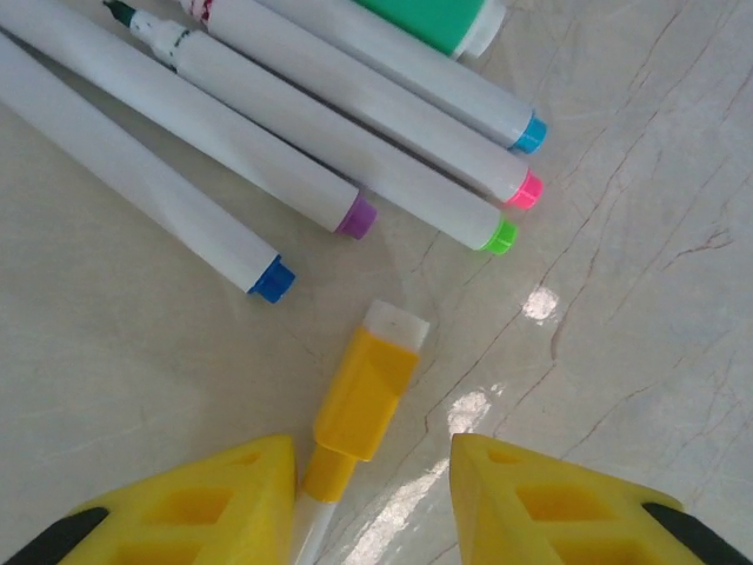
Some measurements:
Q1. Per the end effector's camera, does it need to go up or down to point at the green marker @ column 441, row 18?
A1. Up.

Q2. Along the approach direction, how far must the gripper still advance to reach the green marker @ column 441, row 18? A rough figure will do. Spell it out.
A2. Three centimetres.

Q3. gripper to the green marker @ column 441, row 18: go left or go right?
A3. Right.

